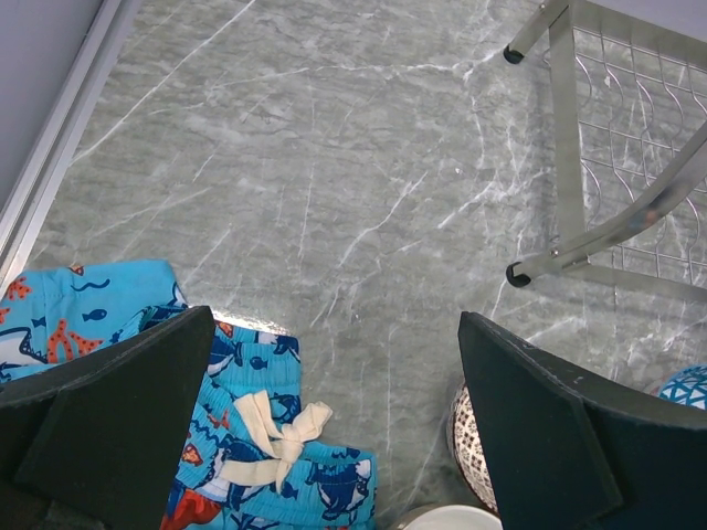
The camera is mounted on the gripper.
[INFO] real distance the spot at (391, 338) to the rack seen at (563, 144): 232 millimetres
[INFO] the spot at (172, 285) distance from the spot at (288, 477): 160 millimetres
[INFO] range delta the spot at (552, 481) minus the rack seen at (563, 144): -304 millimetres
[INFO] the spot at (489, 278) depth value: 398 millimetres
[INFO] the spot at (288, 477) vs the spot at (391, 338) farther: the spot at (391, 338)
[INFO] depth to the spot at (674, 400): 341 millimetres
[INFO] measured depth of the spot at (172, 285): 320 millimetres
